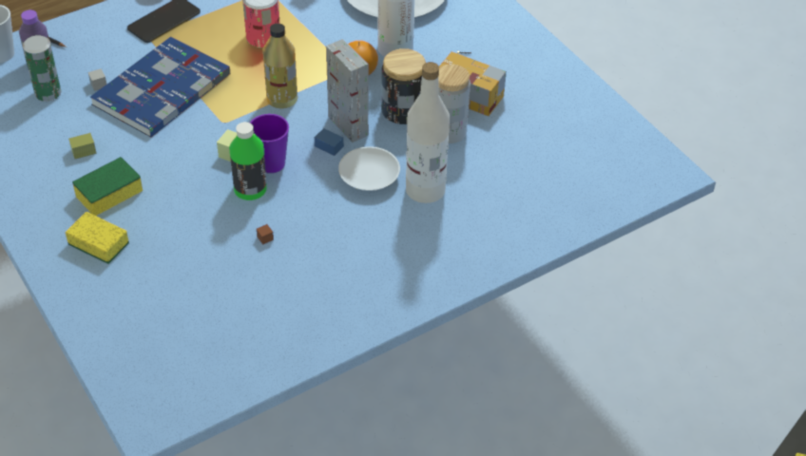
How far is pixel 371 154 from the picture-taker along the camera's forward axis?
2.546 metres

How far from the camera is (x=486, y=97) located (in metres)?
2.612

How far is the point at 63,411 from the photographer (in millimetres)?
2975

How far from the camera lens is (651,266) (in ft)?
10.833

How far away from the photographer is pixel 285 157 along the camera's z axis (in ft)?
8.268

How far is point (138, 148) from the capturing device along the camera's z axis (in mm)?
2565

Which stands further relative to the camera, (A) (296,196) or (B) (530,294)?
(B) (530,294)

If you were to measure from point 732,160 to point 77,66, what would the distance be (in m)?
1.787

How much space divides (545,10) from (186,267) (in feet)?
6.476

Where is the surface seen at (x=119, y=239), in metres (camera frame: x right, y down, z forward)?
(-0.509, 0.021, 2.359)

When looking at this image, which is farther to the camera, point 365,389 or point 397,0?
point 365,389

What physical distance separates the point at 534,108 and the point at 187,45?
2.414ft

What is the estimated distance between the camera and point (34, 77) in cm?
260.3

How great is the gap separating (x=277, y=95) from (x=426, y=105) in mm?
423

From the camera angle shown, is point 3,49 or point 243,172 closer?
point 243,172

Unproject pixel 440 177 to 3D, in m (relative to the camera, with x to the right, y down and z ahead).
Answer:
(0.070, -0.094, 2.441)

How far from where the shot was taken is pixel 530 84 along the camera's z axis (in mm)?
2715
